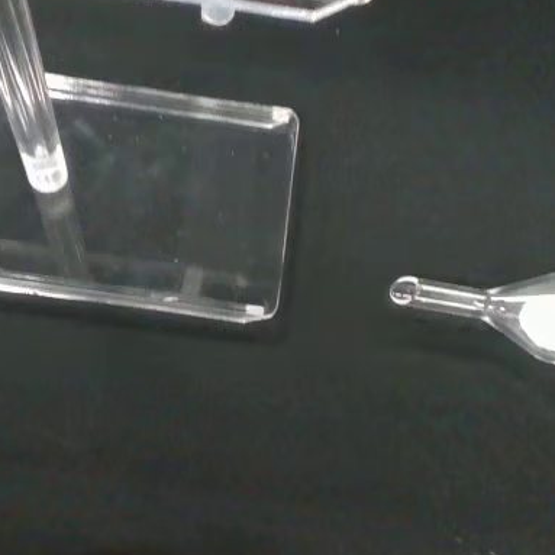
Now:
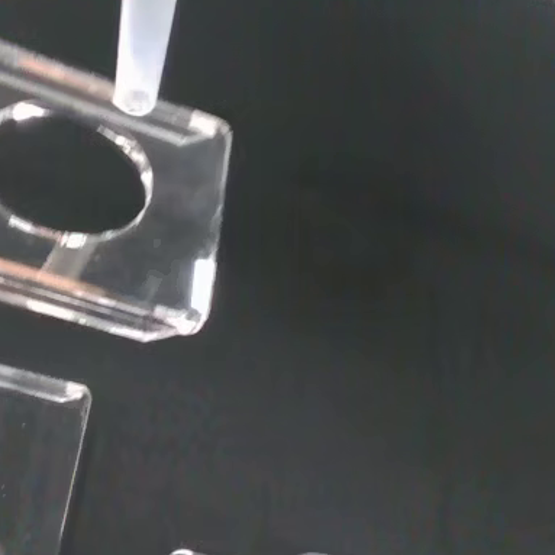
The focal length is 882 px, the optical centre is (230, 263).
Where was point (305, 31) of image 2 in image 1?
out of view
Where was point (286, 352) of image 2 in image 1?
[517, 51]
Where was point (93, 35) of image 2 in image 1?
out of view
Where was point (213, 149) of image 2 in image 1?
out of view
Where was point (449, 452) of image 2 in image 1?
out of view
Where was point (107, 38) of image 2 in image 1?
out of view
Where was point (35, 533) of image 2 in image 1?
[257, 259]
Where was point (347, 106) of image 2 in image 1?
out of view
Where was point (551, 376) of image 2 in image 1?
out of view
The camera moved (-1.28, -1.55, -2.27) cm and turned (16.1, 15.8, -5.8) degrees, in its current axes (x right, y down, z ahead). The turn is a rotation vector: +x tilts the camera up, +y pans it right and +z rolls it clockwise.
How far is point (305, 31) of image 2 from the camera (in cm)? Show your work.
In image 1: out of view, so can't triangulate
Estimated depth ≈ 63.6 cm
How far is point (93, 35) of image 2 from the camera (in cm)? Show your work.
In image 1: out of view, so can't triangulate
Estimated depth ≈ 55.3 cm
